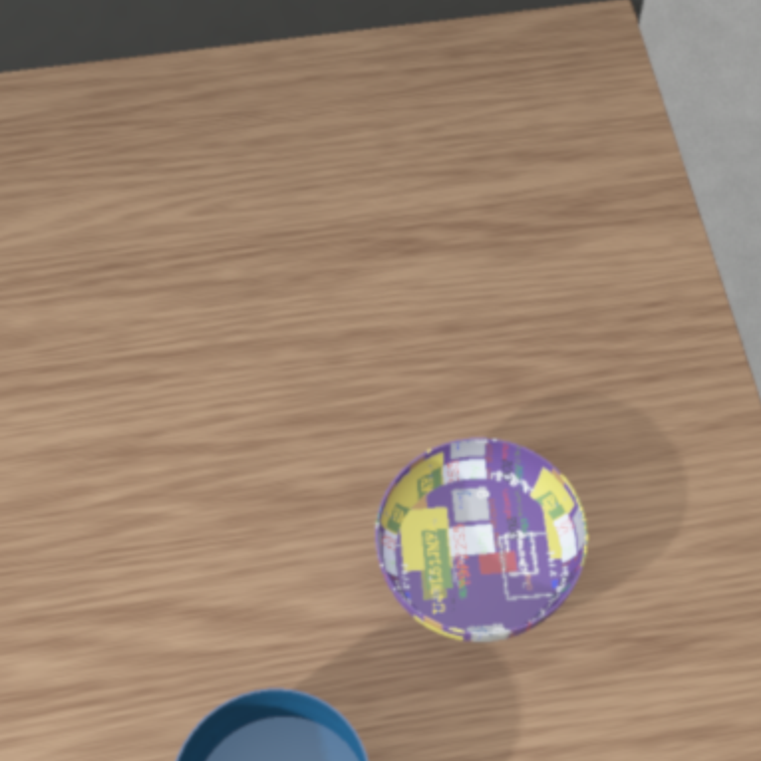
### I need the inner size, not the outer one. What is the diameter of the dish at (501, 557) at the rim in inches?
4.3

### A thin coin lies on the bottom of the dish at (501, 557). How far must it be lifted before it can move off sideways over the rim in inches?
1.2

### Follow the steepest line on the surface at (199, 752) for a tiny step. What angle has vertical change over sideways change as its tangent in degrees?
87

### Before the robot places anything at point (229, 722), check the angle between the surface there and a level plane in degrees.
87

